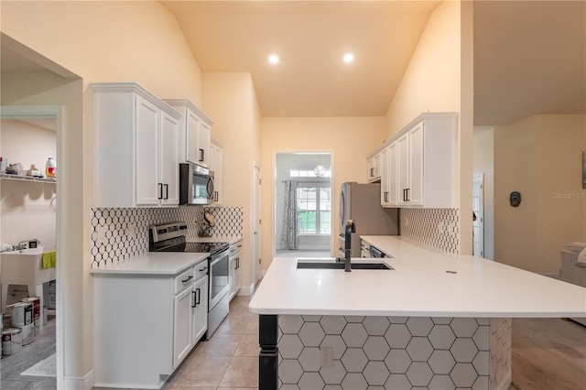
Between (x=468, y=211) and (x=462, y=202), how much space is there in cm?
10

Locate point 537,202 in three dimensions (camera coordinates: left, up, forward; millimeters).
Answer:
(-4473, -142, 5547)

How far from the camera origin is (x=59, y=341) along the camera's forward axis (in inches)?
86.5

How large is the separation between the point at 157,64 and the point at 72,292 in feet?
8.04

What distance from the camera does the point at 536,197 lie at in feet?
18.3

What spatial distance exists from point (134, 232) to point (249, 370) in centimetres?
160

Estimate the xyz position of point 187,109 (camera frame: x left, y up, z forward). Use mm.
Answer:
(1112, 900, 3193)

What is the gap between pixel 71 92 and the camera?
223cm

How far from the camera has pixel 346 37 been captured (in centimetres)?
411

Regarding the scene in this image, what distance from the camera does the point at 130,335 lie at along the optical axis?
228 centimetres

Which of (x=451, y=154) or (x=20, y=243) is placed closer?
(x=451, y=154)

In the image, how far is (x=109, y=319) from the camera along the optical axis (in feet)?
7.51

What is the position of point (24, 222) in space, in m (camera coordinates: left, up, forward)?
(3.33, -0.34, 3.77)

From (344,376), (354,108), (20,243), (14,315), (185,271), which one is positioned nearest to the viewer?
(344,376)

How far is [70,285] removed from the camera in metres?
2.20

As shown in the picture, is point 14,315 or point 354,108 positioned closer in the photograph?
point 14,315

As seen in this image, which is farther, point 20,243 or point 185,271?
point 20,243

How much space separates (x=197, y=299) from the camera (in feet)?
9.06

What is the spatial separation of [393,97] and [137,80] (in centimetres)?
398

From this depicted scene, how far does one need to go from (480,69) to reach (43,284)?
20.6 feet

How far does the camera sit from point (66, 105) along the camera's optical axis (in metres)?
2.22

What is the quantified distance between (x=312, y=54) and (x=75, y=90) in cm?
312

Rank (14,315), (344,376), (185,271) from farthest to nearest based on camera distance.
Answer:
(14,315) > (185,271) > (344,376)
